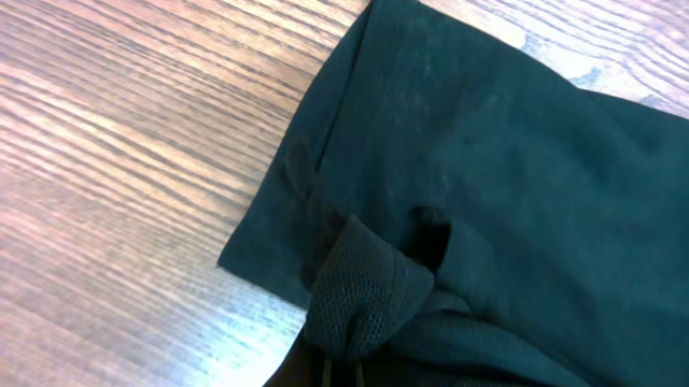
Measured from the camera, the spot at pixel (128,66) sits behind the spot at pixel (340,333) by ten centimetres.
A straight line from the spot at pixel (280,49) to the spot at pixel (618,103) would be sixteen centimetres long.
The spot at pixel (618,103) appears at a camera distance of sixteen centimetres.
Measured from the camera, the spot at pixel (172,291) is eighteen centimetres away.
The spot at pixel (475,178) and the spot at pixel (128,66) sit about eighteen centimetres from each other.
From where the picture was taken, the spot at pixel (228,26) is about seventeen centimetres away.
The camera sees the spot at pixel (475,178) at a depth of seventeen centimetres.
